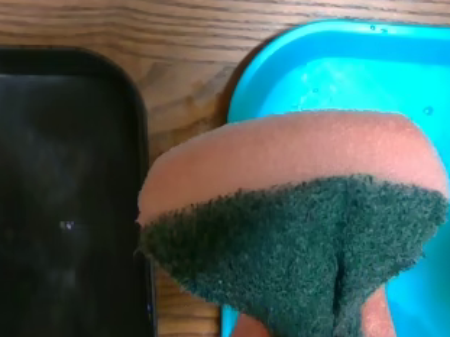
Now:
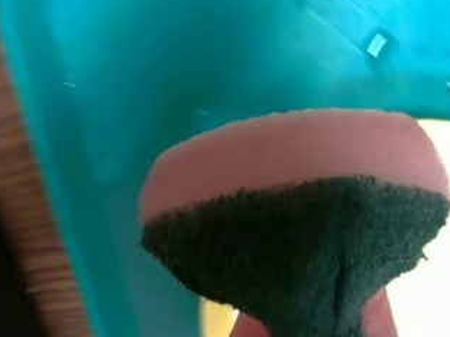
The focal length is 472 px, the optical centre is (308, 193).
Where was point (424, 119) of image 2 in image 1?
out of view
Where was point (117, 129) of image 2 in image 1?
hidden
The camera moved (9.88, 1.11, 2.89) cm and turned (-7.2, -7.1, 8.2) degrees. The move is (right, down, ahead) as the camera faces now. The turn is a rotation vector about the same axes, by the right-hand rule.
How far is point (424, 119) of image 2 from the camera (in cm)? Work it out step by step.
Match in image 1: out of view, so can't triangulate
Depth ≈ 21.1 cm
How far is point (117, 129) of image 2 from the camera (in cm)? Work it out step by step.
Match in image 1: hidden, so can't triangulate
Depth ≈ 20.2 cm
